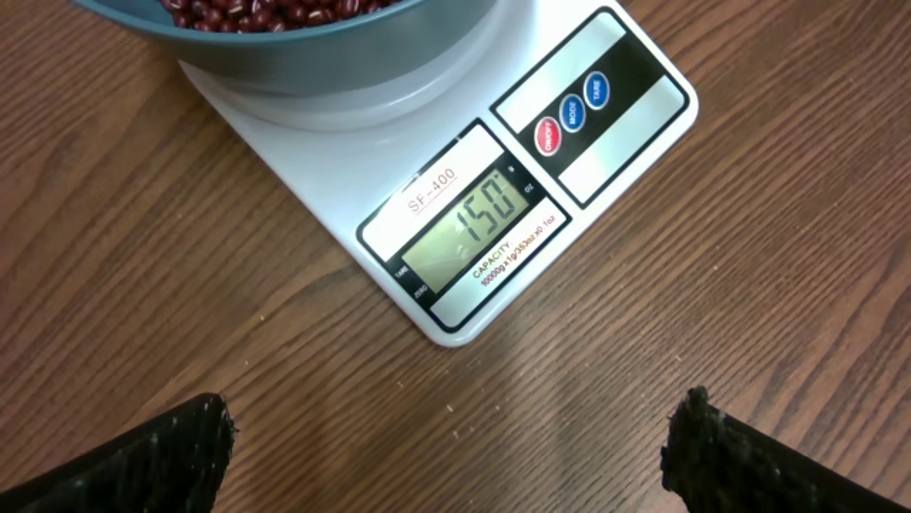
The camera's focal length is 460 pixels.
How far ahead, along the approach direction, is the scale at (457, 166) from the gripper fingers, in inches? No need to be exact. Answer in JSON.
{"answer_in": 4}
